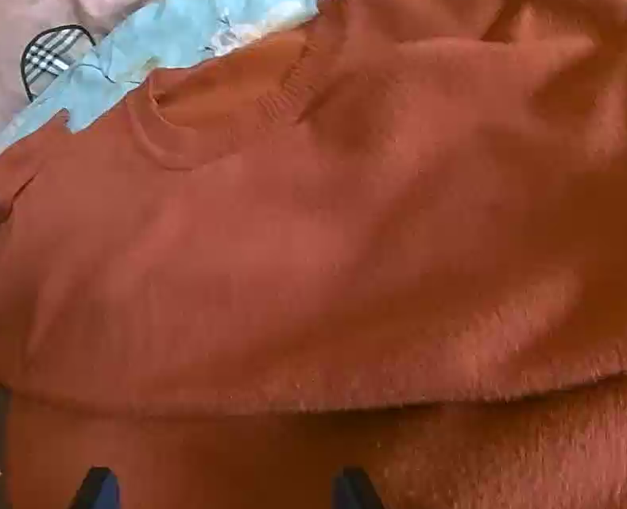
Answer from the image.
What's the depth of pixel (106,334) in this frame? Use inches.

Pixel (106,334) sits about 9.0 in away.

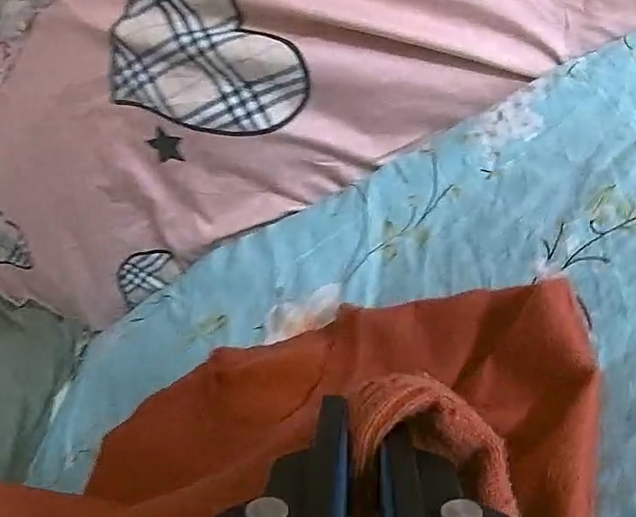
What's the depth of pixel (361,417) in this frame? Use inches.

Pixel (361,417) sits about 4.3 in away.

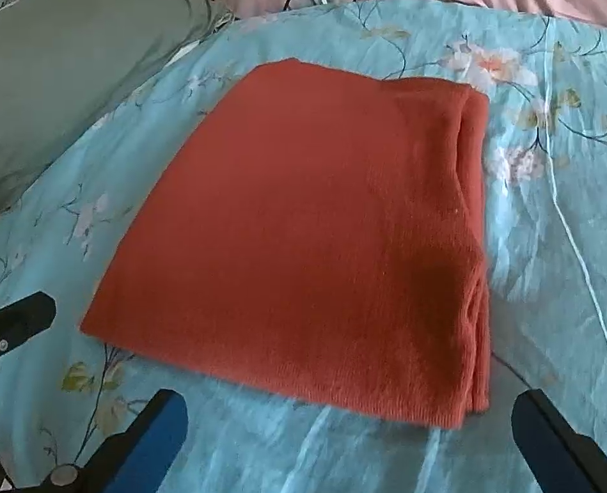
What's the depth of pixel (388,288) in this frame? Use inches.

Pixel (388,288) sits about 7.2 in away.

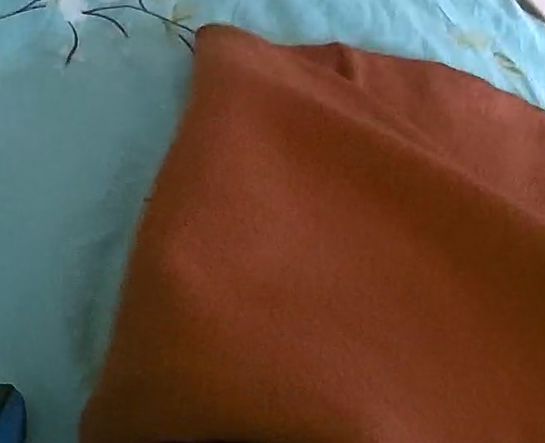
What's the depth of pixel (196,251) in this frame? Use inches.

Pixel (196,251) sits about 4.8 in away.

